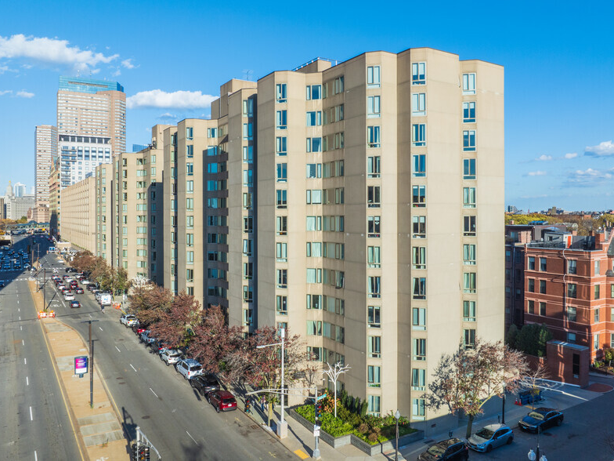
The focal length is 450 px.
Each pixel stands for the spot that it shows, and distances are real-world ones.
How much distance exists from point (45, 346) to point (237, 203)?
35.8 meters

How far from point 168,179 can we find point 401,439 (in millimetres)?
58713

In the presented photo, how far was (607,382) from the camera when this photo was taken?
53.6 m

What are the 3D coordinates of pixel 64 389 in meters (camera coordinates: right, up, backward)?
(-25.56, -16.71, -46.97)

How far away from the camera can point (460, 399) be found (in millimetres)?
37433

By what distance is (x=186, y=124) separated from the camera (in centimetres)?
7055

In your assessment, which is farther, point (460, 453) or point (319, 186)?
point (319, 186)

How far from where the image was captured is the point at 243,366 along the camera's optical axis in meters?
39.9

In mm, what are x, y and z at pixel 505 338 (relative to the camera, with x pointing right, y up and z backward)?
(26650, -14457, -61110)

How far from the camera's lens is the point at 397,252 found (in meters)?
41.2

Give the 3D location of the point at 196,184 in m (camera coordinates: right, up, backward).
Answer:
(-17.92, 7.42, -72.45)

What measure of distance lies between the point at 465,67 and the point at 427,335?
81.2 feet

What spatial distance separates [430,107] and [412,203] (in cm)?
858

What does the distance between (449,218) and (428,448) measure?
1913 centimetres

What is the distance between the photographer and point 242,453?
3434cm

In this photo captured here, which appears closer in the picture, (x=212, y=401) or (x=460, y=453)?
(x=460, y=453)

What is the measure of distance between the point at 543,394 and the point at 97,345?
57118 millimetres

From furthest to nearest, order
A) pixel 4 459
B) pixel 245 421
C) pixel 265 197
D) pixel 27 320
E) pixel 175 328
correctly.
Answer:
pixel 27 320, pixel 175 328, pixel 265 197, pixel 245 421, pixel 4 459

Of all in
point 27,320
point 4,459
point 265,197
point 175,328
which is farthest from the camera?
point 27,320

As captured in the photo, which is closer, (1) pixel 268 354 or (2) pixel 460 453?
(2) pixel 460 453

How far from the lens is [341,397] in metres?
43.1

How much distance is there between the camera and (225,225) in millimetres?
65203

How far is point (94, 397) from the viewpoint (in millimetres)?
44966
